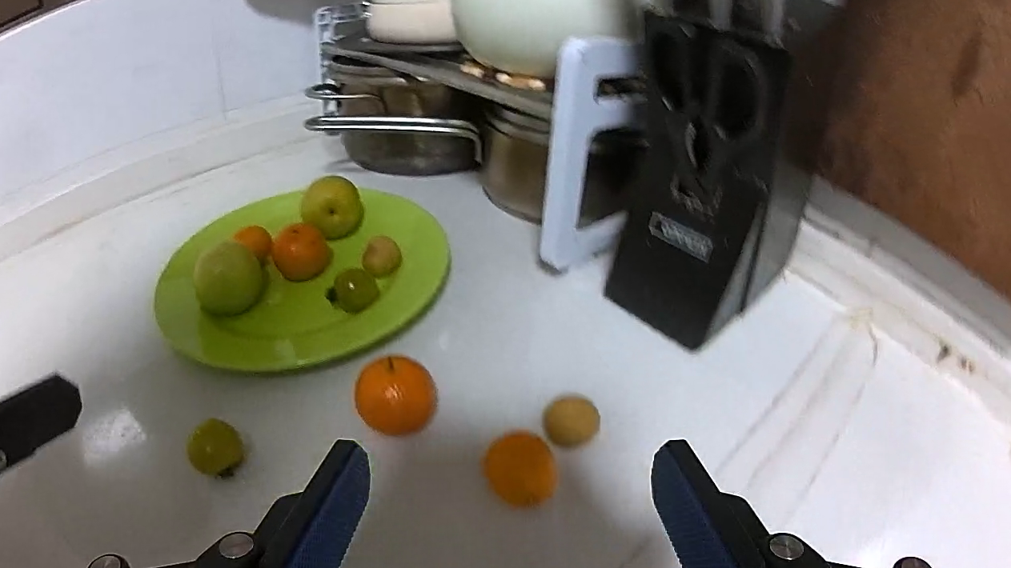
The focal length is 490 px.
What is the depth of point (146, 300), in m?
0.314
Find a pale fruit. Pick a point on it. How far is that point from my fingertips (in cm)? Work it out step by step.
Where the fingertips would meet: pixel (515, 446), depth ≈ 12.9 cm
Pale fruit: pixel (572, 420), depth ≈ 23.6 cm
Forward = object depth - fingertip depth = 23.6 - 12.9 = 10.7 cm
Right of the fingertips ≈ 2.9 cm
Down from the fingertips ≈ 1.7 cm
Distance = √(forward² + right² + down²) = √(10.7² + 2.9² + 1.7²) = 11.2 cm
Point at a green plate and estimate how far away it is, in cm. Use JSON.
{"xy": [392, 314], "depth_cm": 29.3}
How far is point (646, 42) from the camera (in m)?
0.225
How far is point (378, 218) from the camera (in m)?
0.393
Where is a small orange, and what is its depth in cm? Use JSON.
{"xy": [520, 468], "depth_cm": 20.9}
